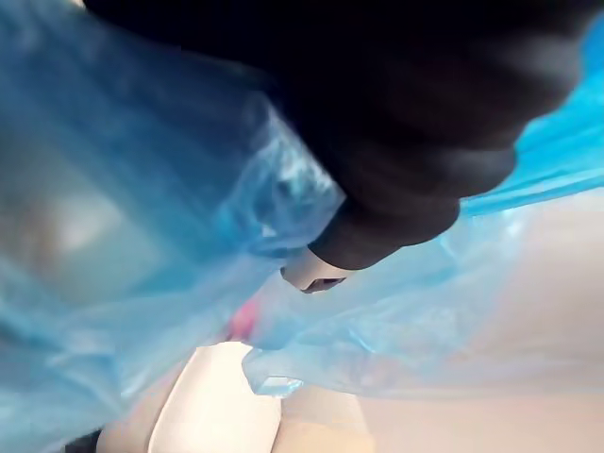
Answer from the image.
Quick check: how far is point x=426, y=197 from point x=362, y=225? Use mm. 18 mm
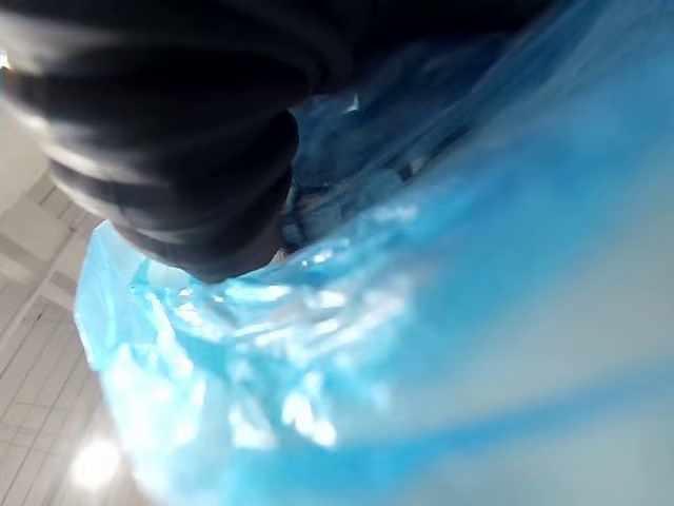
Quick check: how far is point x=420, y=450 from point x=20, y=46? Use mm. 121 mm
